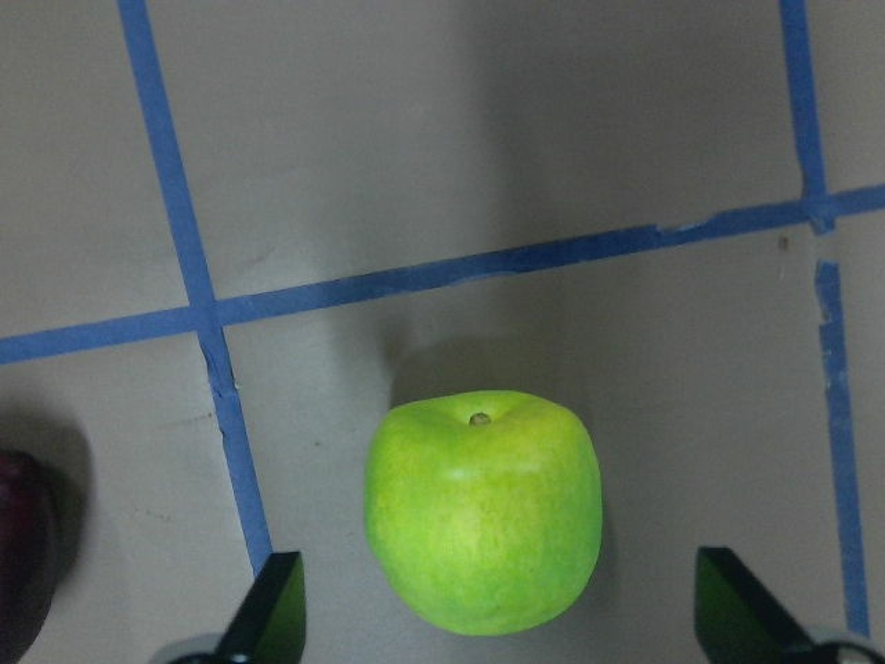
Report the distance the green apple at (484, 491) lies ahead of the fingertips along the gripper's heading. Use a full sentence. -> The forward offset of the green apple at (484, 491) from the gripper's fingertips along the gripper's axis is 2.6 centimetres.
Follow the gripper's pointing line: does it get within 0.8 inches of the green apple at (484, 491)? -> Yes.
